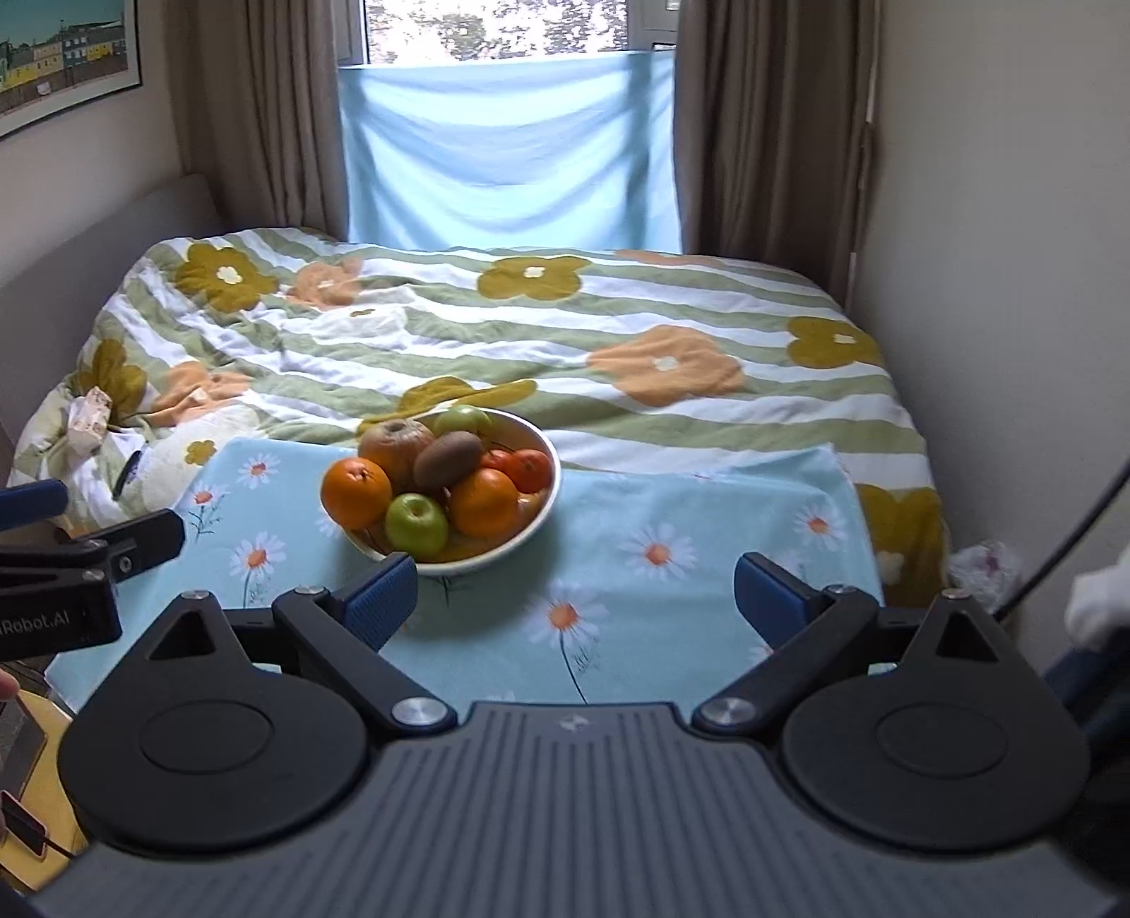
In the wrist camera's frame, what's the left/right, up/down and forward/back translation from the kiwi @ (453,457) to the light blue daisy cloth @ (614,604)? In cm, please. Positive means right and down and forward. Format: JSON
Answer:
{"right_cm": 13.1, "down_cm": 11.3, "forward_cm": -3.3}
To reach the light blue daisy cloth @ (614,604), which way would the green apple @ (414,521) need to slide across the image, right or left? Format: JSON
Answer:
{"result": "right"}
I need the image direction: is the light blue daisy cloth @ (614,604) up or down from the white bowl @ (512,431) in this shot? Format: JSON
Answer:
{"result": "down"}
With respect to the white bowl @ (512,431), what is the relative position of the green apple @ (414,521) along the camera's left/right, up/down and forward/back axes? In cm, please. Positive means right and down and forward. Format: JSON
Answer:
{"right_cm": -6.5, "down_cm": 7.1, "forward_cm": -11.9}
